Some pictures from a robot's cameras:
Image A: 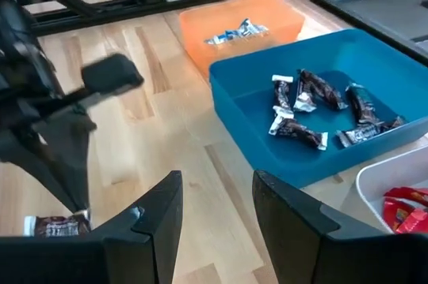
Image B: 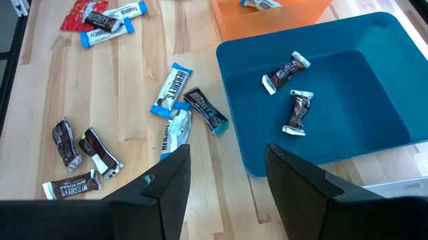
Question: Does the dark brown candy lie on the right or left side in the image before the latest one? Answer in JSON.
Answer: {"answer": "right"}

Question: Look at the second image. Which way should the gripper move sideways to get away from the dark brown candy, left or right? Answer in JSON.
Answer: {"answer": "right"}

